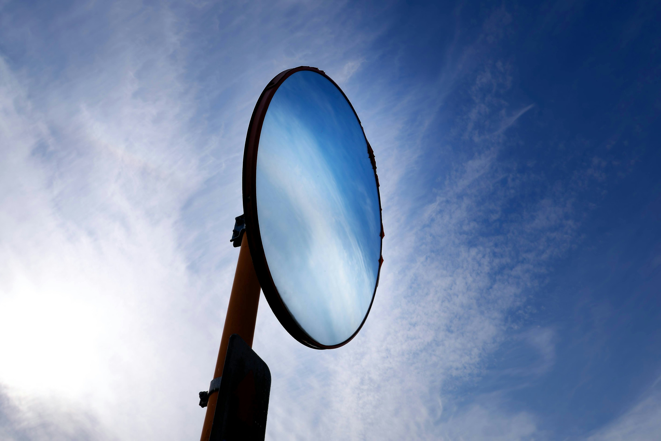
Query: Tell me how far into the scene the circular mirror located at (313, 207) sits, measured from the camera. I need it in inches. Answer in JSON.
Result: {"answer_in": 57.3}
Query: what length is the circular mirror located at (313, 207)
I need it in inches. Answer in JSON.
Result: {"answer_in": 30.3}
